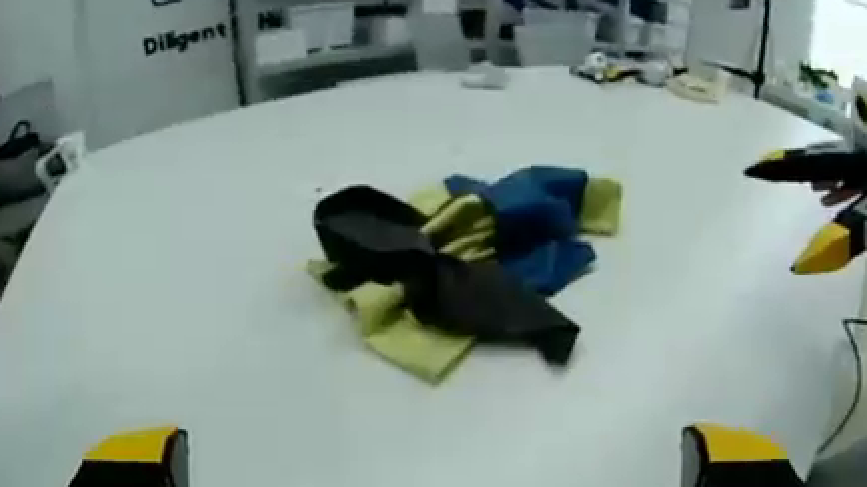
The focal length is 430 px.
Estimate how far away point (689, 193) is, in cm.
55.9
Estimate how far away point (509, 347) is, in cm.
31.6
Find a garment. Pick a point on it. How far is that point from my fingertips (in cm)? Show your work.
Where the fingertips would meet: at (434, 405), depth ≈ 12.4 cm
Garment: at (415, 271), depth ≈ 34.4 cm
Ahead = object depth − fingertip depth = 34.4 − 12.4 = 22.0 cm
Right of the fingertips ≈ -1.9 cm
Down from the fingertips ≈ -2.6 cm
Straight-line distance = √(ahead² + right² + down²) = √(22.0² + (-1.9)² + (-2.6)²) = 22.2 cm
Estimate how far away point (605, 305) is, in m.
0.356
